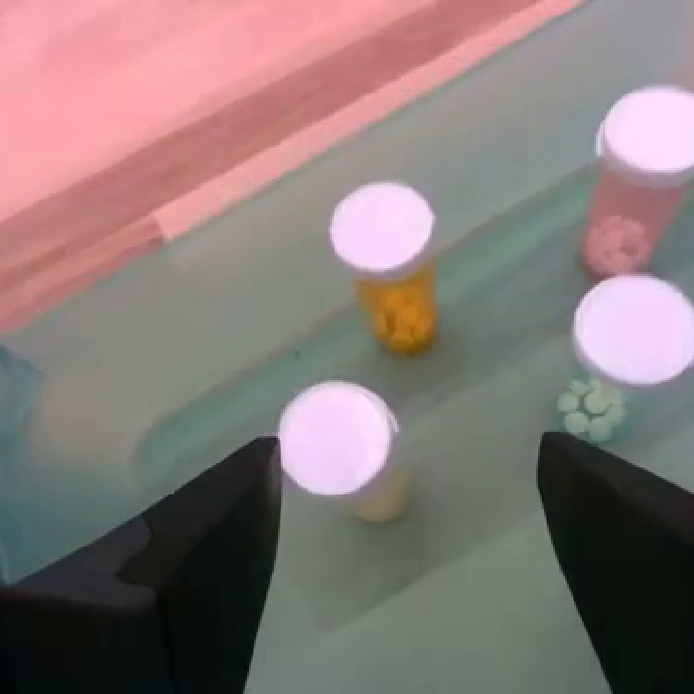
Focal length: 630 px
Dragging the white cap near (637,317) to the left in the image: toward the centre or away from the centre? Return JSON.
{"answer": "toward the centre"}
To tow the white-capped amber medicine bottle near (384,213) over to the white cap near (637,317), which way should the robot drag it, left or right? Return JSON.
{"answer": "right"}
